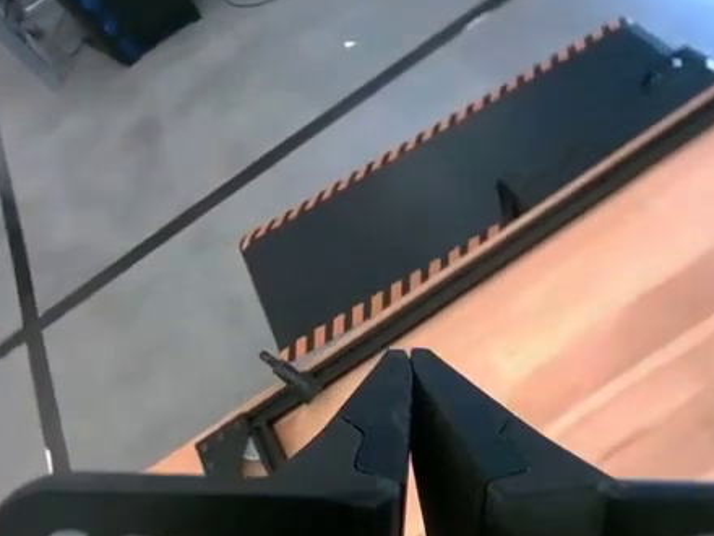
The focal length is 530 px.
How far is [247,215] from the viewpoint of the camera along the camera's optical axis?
187.4 centimetres

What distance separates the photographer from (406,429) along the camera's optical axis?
0.230 feet

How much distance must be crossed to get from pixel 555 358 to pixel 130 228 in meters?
1.89

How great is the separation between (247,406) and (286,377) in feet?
0.18

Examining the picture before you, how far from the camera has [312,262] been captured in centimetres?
166.6

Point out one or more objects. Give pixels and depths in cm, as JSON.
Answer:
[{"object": "striped black mat", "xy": [482, 177], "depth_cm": 161.8}]

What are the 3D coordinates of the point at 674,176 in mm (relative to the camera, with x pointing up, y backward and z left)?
(91, -524, -316)

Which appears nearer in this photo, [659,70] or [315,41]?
[659,70]

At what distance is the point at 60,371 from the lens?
5.901 feet

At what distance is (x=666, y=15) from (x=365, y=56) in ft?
3.41

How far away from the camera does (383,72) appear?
6.565 ft

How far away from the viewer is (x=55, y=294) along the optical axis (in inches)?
77.99

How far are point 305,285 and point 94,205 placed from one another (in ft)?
3.63

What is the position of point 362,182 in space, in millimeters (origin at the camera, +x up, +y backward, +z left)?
(283, -1758, -17)

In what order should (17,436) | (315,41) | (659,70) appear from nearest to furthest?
1. (659,70)
2. (17,436)
3. (315,41)

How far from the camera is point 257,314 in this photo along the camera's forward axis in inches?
65.15

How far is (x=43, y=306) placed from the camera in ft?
6.48

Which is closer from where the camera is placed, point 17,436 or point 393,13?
point 17,436
